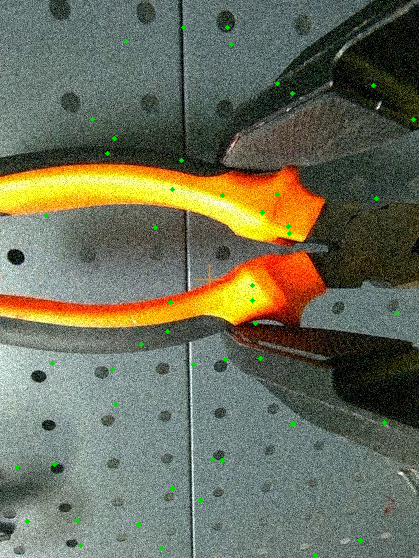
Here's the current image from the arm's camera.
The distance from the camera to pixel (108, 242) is 12.9 centimetres.
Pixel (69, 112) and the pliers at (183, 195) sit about 6.0 centimetres from each other.
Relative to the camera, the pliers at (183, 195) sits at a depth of 8.3 centimetres.
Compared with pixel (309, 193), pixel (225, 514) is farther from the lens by 9.9 centimetres.
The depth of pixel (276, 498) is 18.6 centimetres.
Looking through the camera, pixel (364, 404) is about 5.6 centimetres away.
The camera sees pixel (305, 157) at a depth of 8.3 centimetres.
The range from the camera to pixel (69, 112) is 11.1 centimetres.
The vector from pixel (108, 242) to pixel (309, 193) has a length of 7.7 centimetres.
